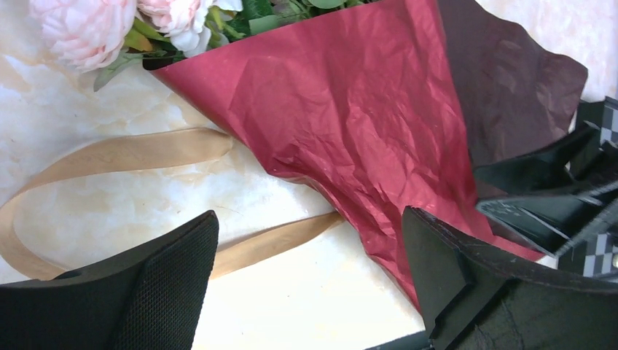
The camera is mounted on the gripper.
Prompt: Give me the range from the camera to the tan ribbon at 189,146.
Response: 240 millimeters.

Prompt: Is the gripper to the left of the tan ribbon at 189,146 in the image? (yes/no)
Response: No.

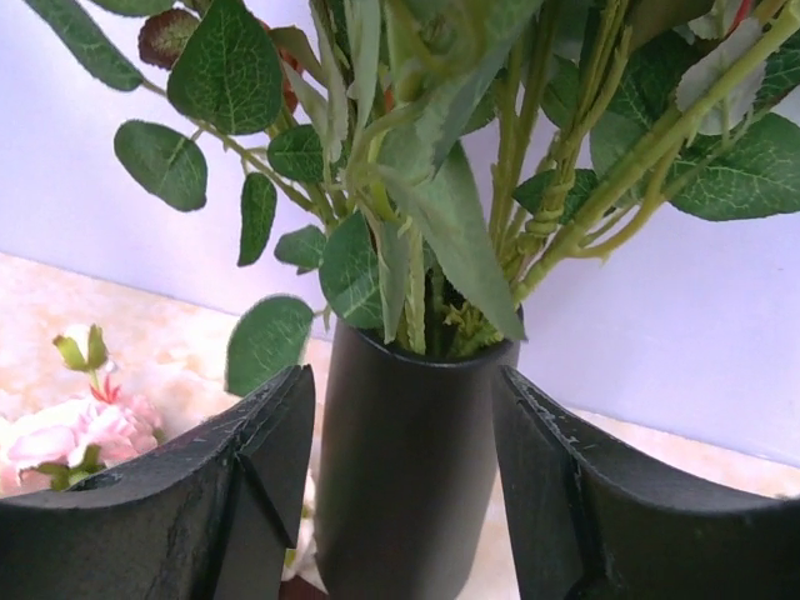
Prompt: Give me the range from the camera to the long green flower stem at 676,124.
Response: 136 millimeters.

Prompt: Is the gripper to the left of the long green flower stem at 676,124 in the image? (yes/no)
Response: Yes.

